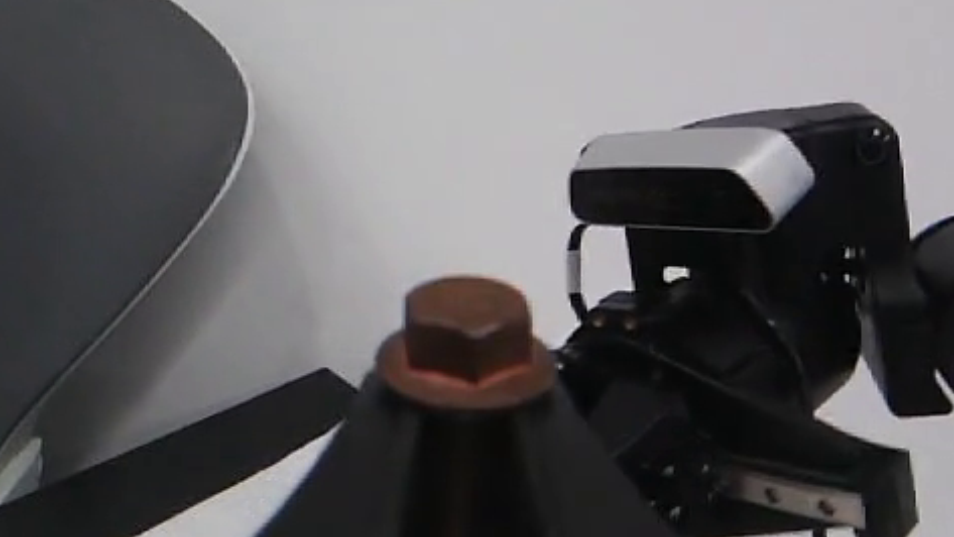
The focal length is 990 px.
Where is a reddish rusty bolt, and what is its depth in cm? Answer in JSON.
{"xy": [466, 350], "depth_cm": 9.9}
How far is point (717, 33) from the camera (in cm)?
68.7
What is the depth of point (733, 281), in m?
0.313
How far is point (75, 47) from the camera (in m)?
0.895
